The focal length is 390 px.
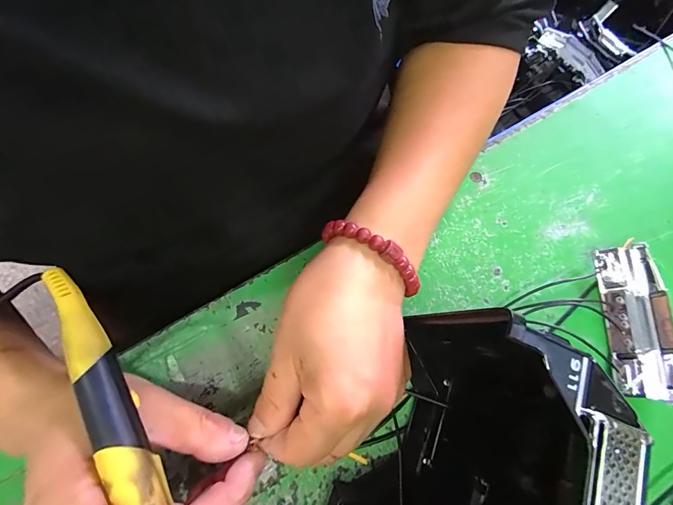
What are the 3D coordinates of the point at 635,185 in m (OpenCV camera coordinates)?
(0.233, -0.052, 0.283)

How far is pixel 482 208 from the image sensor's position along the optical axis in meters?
0.288

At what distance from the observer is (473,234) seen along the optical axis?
11.03 inches

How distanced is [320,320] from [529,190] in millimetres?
207

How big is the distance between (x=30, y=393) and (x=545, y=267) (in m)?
0.307

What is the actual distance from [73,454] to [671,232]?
38.3 centimetres

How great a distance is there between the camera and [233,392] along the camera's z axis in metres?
0.254

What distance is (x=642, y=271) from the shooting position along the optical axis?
9.65 inches

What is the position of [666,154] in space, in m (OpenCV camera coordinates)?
(0.268, -0.080, 0.293)

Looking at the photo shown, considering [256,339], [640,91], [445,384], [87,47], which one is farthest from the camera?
[640,91]

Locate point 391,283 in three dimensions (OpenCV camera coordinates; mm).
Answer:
(29, 16, 201)

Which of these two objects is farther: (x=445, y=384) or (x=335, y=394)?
(x=445, y=384)

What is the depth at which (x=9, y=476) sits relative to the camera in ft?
0.817

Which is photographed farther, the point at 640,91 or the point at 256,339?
the point at 640,91

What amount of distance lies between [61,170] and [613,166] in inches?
14.13

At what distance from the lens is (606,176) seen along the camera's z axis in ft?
0.944

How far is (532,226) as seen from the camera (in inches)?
10.97

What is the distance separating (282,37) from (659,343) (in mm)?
284

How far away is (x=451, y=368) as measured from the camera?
0.233 m

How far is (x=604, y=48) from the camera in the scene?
491mm

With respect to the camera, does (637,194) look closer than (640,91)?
Yes

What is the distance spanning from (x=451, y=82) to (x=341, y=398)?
193 millimetres

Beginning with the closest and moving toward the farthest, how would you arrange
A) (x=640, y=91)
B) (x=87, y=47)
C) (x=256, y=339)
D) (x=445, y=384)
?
(x=87, y=47) < (x=445, y=384) < (x=256, y=339) < (x=640, y=91)
